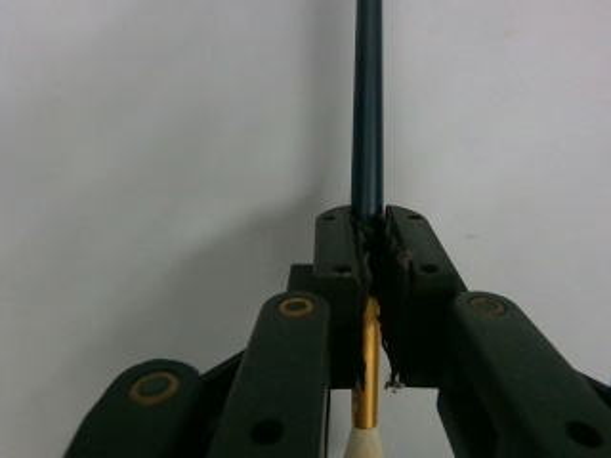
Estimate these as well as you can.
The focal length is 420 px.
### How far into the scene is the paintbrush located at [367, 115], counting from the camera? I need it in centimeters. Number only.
9.0

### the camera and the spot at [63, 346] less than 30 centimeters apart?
Yes.

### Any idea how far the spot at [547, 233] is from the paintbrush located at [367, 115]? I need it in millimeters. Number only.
75

